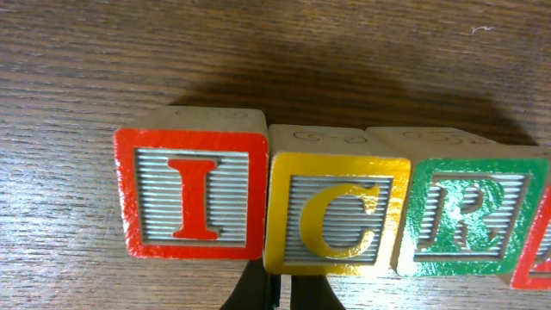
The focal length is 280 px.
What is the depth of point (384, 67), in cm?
8.3
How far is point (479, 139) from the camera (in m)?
0.08
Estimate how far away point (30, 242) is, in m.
0.09
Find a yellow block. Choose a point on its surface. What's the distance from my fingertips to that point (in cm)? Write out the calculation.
Where the fingertips would meet: pixel (273, 254), depth ≈ 9.5 cm
Yellow block: pixel (291, 164), depth ≈ 5.7 cm
Forward = object depth - fingertip depth = 5.7 - 9.5 = -3.8 cm
Right of the fingertips ≈ 0.4 cm
Down from the fingertips ≈ -3.2 cm
Straight-line distance = sqrt(forward^2 + right^2 + down^2) = sqrt((-3.8)^2 + 0.4^2 + (-3.2)^2) = 5.0 cm
